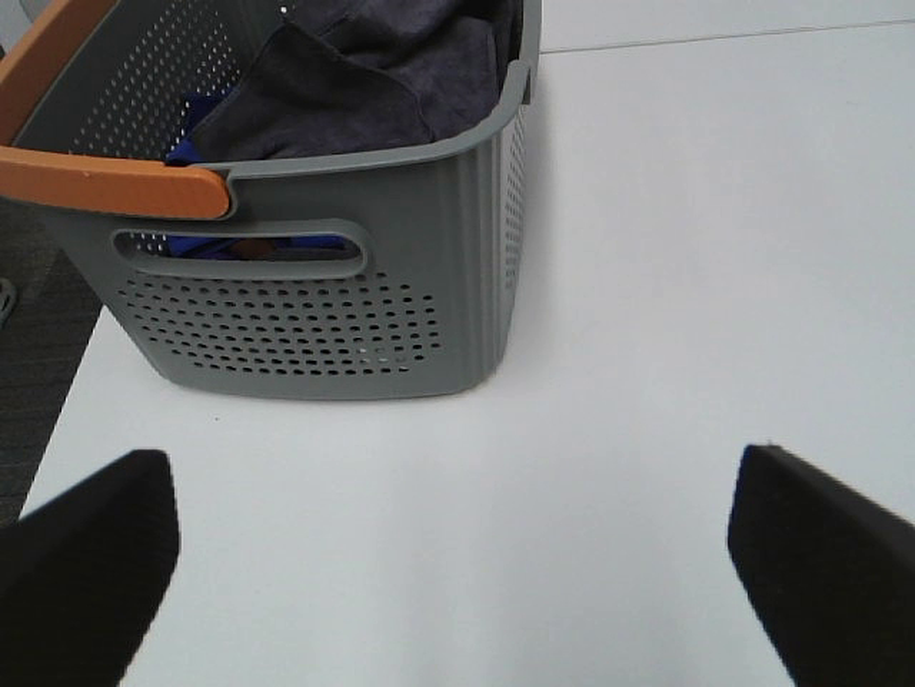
Q: Horizontally in the image, which side of the gripper is the orange basket handle @ (x=107, y=178) on?
A: Left
Q: The gripper won't move. Which way, right or left in this image, does the grey perforated plastic basket @ (x=322, y=322) have to travel to get in line with it?
A: Right
Q: With respect to the orange basket handle @ (x=107, y=178), does the grey perforated plastic basket @ (x=322, y=322) appear down or up in the frame?
A: Down
Q: If the gripper travels 0.3 metres the way it's pointing, do its fingertips pass the point level with the orange basket handle @ (x=107, y=178)?
A: Yes
